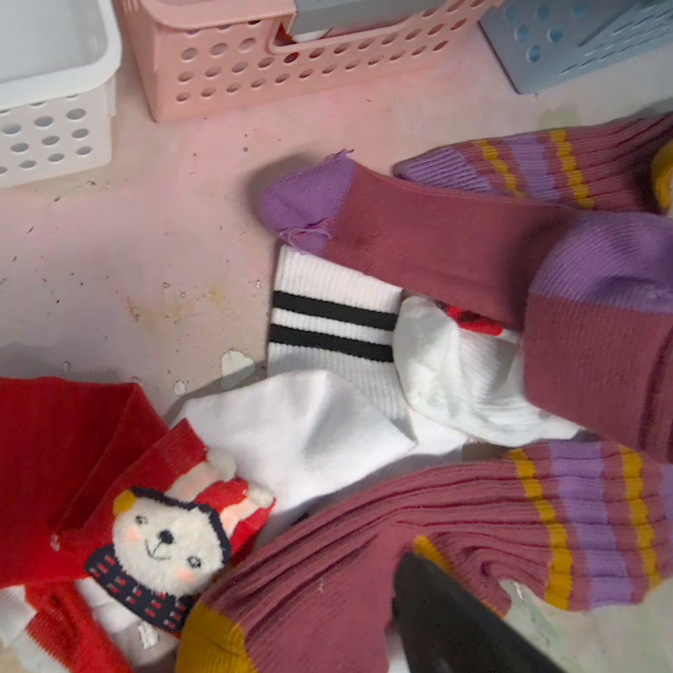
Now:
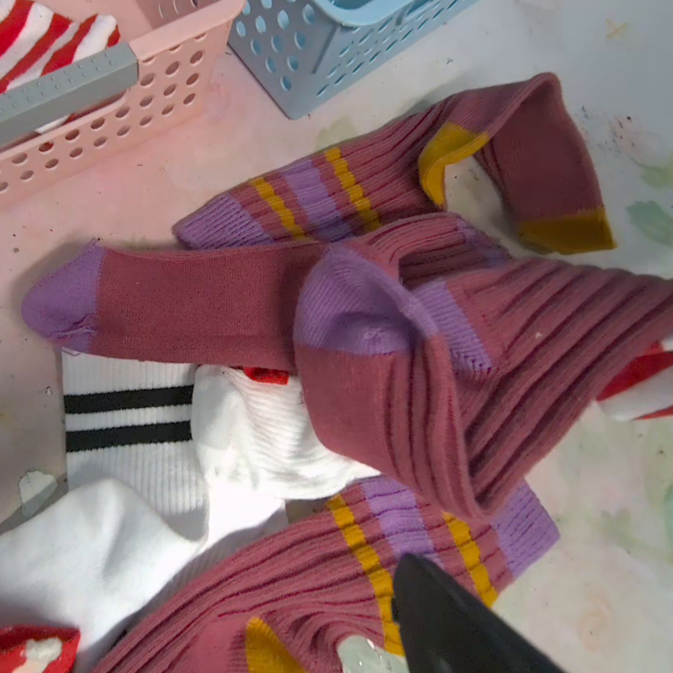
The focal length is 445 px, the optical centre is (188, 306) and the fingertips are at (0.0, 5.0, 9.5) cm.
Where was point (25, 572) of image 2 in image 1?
[228, 432]
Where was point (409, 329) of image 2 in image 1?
out of view
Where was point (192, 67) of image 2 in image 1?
[468, 10]
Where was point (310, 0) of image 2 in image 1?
out of view
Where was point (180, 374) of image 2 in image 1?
[384, 300]
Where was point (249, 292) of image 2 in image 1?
[477, 239]
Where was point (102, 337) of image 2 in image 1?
[335, 243]
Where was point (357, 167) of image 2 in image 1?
[580, 154]
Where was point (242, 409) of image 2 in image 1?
[455, 342]
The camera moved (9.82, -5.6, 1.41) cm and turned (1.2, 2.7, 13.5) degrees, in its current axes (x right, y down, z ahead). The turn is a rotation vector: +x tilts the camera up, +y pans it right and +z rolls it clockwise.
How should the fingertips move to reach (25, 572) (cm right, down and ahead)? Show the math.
Match in image 1: (228, 432)
Lens distortion: small
Without the rotation = (228, 432) rotated by (-1.2, -2.7, -13.5) degrees = (237, 431)
Disparity in x = 237 - 25 = 212 px
Pixels from centre = 237 - 188 = 49 px
Depth = (focal length * move right - pixels from centre * move ahead) / disparity = (445 * 9.82 - 49 * 1.41) / 212 = (4369.9 - 69.09) / 212 = 4300.81 / 212 = 20.3 cm
Right of the camera ~ -7.4 cm
Down from the camera ~ 11.3 cm
From the fingertips = (right, down, depth) - fingertips = (-7.4, 11.3, 20.3) - (0.0, 5.0, 9.5) = (-7.4, 6.3, 10.8) cm
If I closed now, would that point be between the fingertips? no
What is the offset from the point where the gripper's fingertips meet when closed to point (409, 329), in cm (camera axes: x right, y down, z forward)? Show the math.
Match in image 1: out of view, so can't triangulate
Estimated depth ~ 16.9 cm
Right of the camera = (x - centre x) * depth / focal length = (409 - 188) * 16.9 / 445 = 8.4 cm
Down from the camera = (y - centre y) * depth / focal length = (329 - 306) * 16.9 / 445 = 0.9 cm
From the fingertips = (right, down, depth) - fingertips = (8.4, 0.9, 16.9) - (0.0, 5.0, 9.5) = (8.4, -4.1, 7.4) cm
If I closed now, would that point be between the fingertips? no
